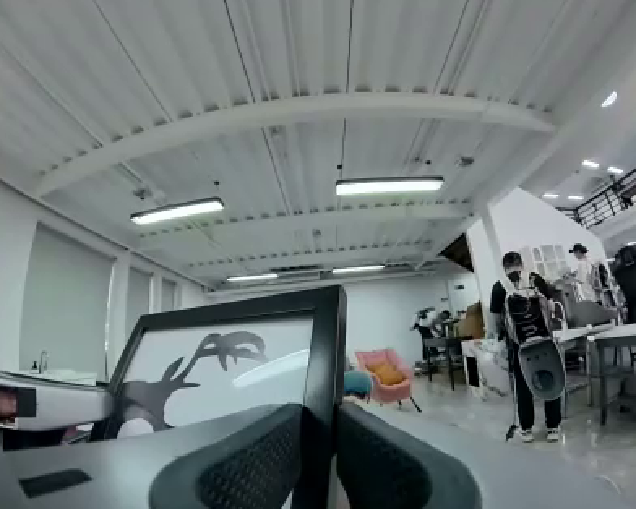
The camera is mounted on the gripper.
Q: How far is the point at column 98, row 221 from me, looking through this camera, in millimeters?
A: 2698
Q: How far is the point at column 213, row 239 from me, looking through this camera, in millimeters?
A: 3498
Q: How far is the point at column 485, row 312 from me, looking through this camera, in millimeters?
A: 3050
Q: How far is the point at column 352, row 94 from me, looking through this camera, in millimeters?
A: 1627
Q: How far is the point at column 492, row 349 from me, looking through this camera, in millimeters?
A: 2419
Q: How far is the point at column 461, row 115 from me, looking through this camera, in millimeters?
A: 1622
